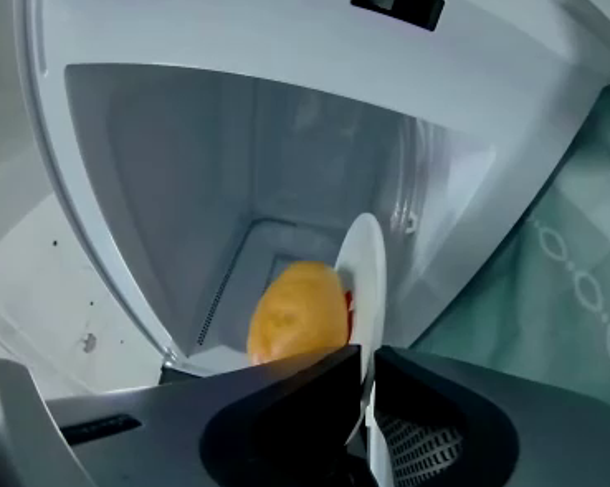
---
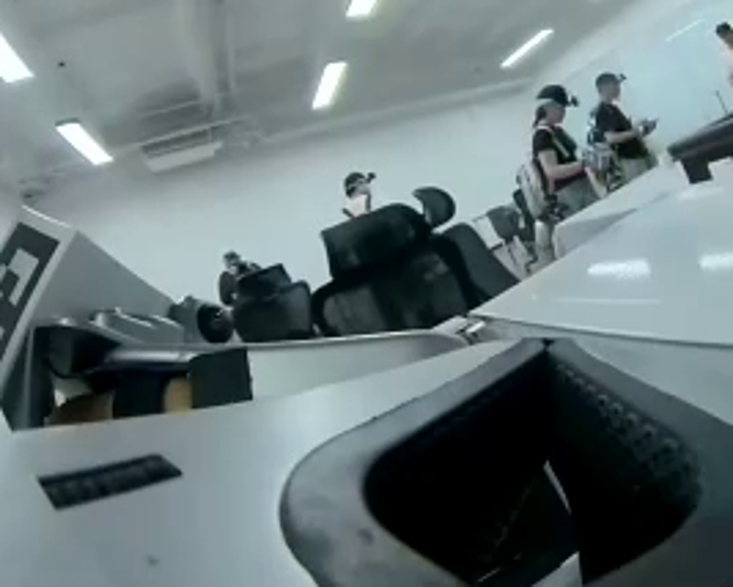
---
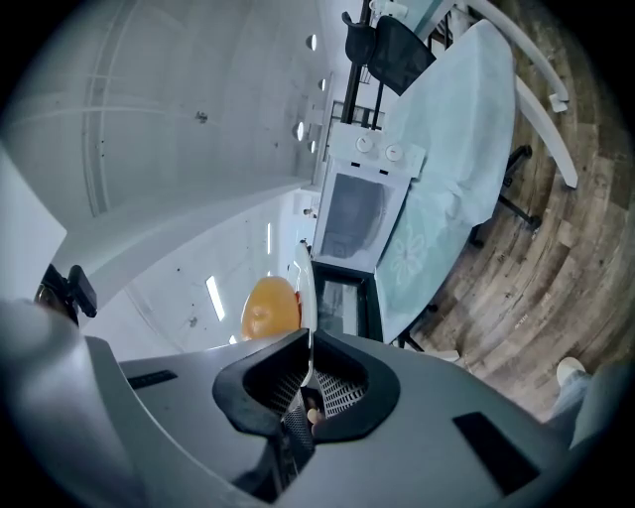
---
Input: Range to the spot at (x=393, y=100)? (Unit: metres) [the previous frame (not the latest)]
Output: about 5.082 metres
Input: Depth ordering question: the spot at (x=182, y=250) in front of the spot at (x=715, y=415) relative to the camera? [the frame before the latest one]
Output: no
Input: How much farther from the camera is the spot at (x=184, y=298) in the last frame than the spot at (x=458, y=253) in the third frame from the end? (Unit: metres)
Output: 2.326 metres
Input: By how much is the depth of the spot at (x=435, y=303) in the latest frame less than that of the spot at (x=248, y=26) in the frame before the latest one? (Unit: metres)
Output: 2.740 metres
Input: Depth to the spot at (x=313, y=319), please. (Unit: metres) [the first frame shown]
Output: about 0.132 metres
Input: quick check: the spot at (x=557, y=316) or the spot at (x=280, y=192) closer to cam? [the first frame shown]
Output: the spot at (x=557, y=316)
